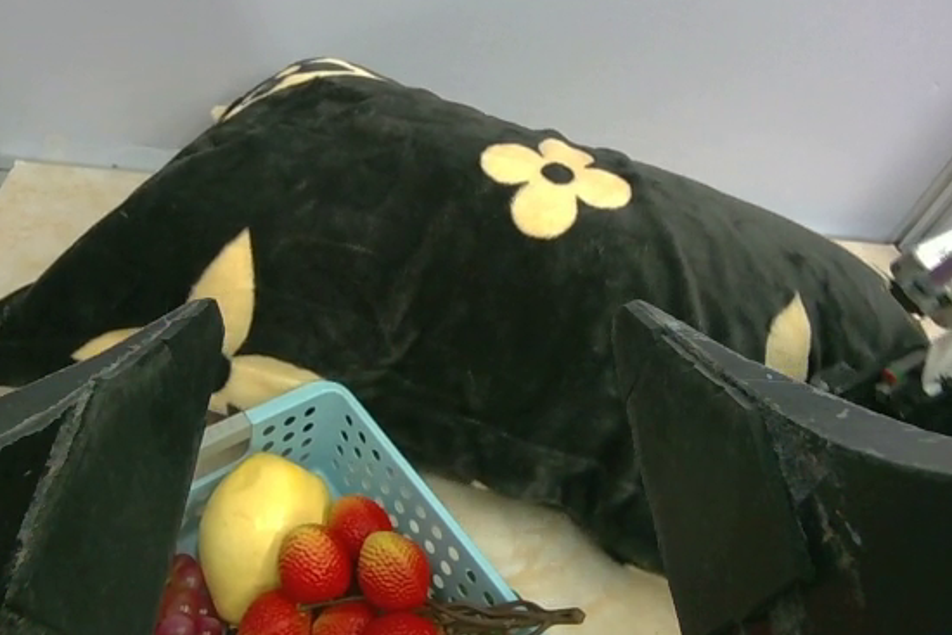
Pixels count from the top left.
**Question:** If one sentence says the light blue basket @ (319,428) is not left of centre and another says the light blue basket @ (319,428) is not right of centre, which sentence is correct, the first or the second?
**Answer:** The second.

**Question:** Relative to the light blue basket @ (319,428), is the camera's pointing error a rightward one?
**Answer:** Yes.

